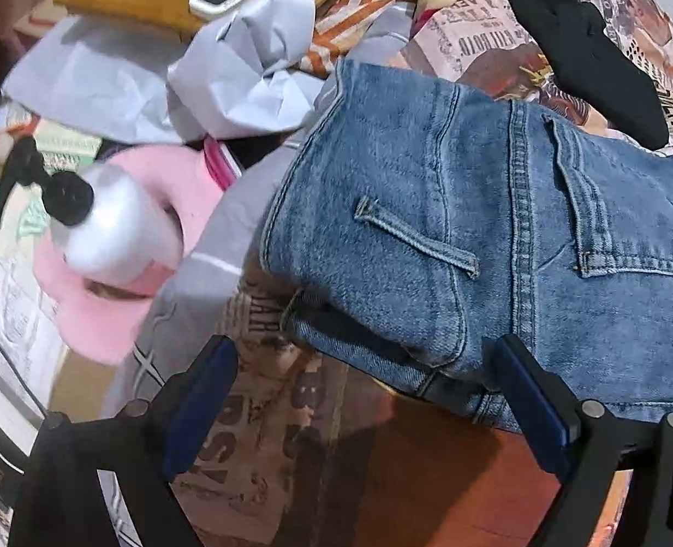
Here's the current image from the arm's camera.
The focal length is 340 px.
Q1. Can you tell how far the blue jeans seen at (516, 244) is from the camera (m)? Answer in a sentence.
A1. Looking through the camera, the blue jeans seen at (516, 244) is about 0.125 m away.

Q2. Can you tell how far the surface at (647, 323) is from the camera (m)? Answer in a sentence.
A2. Looking through the camera, the surface at (647, 323) is about 0.107 m away.

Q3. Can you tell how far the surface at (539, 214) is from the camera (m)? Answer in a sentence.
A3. Looking through the camera, the surface at (539, 214) is about 0.130 m away.

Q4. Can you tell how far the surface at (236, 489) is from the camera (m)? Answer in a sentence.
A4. Looking through the camera, the surface at (236, 489) is about 0.124 m away.

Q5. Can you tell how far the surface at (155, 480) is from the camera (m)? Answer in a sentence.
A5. Looking through the camera, the surface at (155, 480) is about 0.048 m away.

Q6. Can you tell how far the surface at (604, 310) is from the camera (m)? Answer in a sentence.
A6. Looking through the camera, the surface at (604, 310) is about 0.113 m away.

